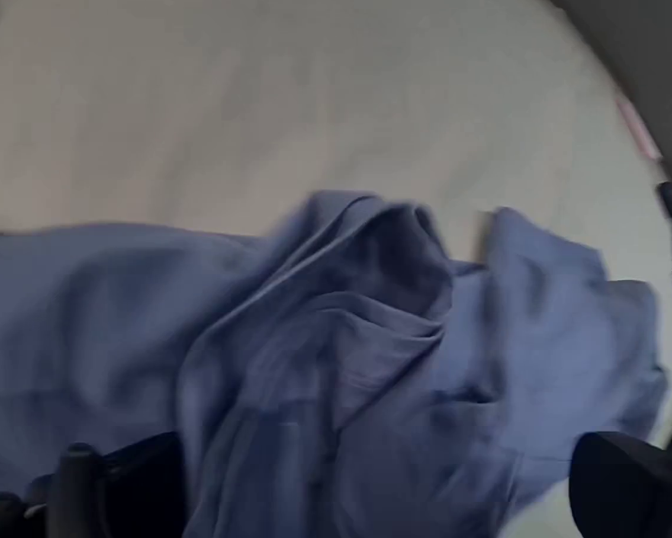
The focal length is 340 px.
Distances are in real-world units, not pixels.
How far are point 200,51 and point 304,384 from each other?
0.189 meters

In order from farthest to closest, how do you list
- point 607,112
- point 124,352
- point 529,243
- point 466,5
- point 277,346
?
point 607,112, point 466,5, point 529,243, point 277,346, point 124,352

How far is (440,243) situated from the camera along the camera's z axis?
175mm

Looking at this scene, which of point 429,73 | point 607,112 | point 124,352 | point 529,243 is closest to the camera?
point 124,352

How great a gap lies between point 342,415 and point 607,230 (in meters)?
0.350

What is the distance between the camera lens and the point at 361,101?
194 mm

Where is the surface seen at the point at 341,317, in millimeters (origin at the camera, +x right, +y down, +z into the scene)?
(2, 19, 134)

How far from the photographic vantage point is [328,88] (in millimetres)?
188

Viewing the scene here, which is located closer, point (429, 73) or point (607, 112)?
point (429, 73)

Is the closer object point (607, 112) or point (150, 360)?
point (150, 360)

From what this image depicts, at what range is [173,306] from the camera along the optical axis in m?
0.116

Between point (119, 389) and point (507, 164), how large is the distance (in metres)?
0.281

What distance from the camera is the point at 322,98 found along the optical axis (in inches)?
7.23

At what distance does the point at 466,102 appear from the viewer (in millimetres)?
242

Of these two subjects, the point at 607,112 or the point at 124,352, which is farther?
the point at 607,112

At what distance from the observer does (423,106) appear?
217 millimetres

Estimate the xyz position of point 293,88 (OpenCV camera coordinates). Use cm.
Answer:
(-2.7, -10.4, 17.8)

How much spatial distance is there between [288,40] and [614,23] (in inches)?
47.73

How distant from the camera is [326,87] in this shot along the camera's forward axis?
188 mm

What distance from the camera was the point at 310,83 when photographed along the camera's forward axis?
0.603ft

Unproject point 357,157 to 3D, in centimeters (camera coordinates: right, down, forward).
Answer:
(1.1, -6.1, 17.7)

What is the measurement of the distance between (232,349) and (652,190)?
2.521 feet

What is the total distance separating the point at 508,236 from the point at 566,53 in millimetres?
638
